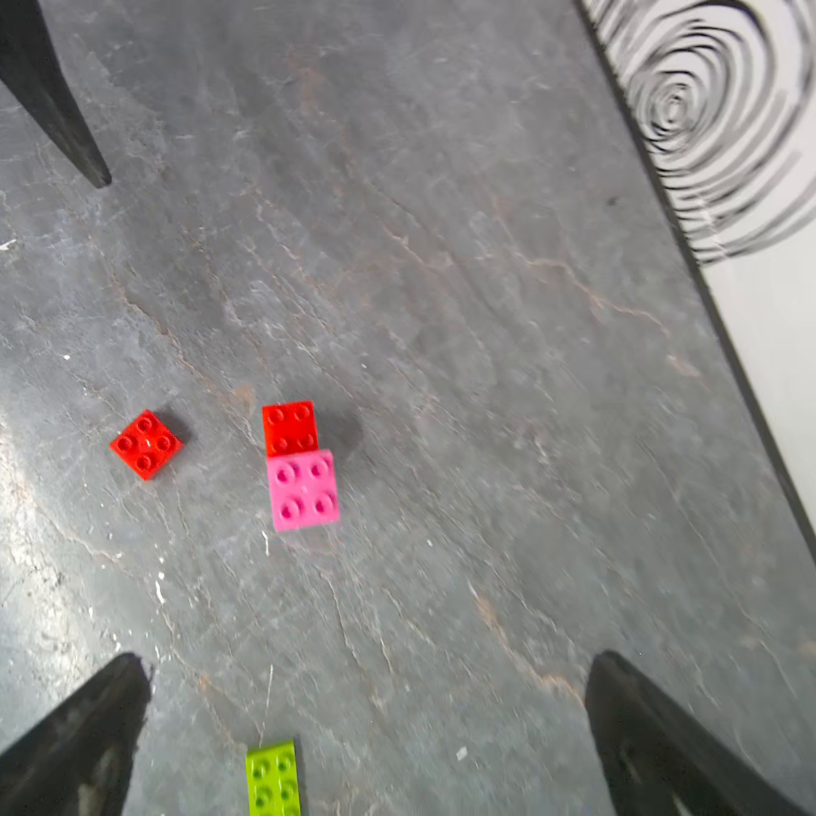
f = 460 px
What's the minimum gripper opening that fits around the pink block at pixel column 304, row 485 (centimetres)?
around 3.2 cm
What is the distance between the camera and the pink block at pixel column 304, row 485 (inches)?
around 8.7 in
